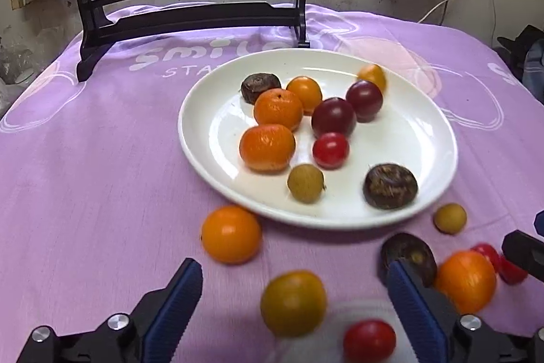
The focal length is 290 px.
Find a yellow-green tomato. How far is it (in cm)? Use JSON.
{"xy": [294, 303], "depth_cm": 14.7}
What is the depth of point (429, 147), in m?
0.262
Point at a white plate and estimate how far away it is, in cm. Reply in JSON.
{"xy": [399, 146], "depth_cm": 27.1}
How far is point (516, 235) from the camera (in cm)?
12.2
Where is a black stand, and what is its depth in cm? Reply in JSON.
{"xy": [194, 12], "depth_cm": 37.2}
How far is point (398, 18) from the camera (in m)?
0.961
